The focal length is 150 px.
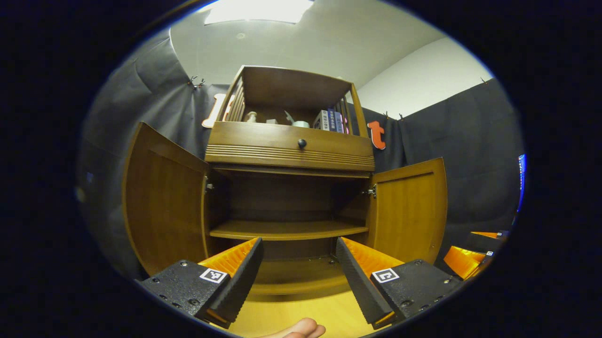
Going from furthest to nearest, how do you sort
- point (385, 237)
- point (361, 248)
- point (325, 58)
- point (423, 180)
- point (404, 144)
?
point (325, 58)
point (404, 144)
point (385, 237)
point (423, 180)
point (361, 248)

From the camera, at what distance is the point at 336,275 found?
503 mm

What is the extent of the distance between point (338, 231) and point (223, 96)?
108.4 centimetres

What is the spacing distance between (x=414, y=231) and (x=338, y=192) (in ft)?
1.56

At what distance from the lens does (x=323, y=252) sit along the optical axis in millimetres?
728

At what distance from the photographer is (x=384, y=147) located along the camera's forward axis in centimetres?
106.4

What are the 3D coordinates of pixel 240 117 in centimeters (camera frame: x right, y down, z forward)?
(-32.2, -32.8, 71.2)

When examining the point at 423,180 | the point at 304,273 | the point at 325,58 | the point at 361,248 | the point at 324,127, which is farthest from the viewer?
the point at 325,58

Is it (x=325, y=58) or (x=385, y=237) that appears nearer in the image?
(x=385, y=237)

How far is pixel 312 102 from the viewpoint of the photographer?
0.81 metres

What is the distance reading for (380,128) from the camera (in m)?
1.09

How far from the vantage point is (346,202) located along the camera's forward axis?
0.64m

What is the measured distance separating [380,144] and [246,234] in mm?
1131

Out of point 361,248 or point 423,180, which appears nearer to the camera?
point 361,248

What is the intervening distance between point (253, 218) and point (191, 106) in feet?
2.96

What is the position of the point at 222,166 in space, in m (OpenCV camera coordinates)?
(-0.210, -0.016, 0.369)

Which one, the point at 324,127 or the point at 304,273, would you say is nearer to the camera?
the point at 304,273

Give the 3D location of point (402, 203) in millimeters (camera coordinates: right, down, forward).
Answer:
(281, 98, 335)

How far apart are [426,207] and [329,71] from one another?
7.056 ft

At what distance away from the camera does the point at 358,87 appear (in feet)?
6.13

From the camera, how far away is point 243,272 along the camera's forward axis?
0.08m

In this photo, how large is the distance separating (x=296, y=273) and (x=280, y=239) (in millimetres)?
355

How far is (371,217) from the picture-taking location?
17.59 inches
